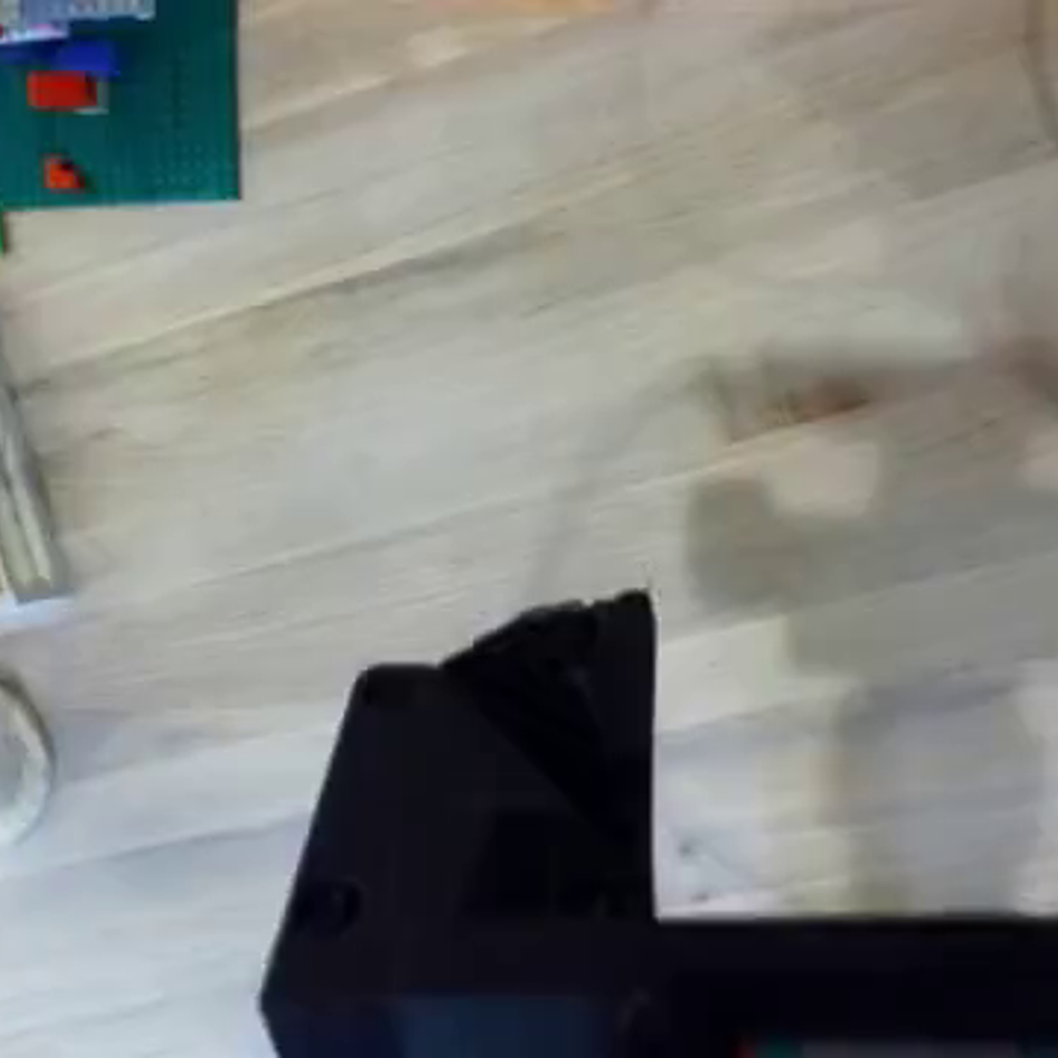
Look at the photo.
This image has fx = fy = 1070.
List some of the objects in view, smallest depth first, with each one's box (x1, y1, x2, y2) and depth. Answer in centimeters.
blue lego brick: [47, 38, 118, 79], 56.2 cm
red lego brick: [26, 71, 97, 112], 56.7 cm
red lego brick: [44, 156, 85, 191], 58.2 cm

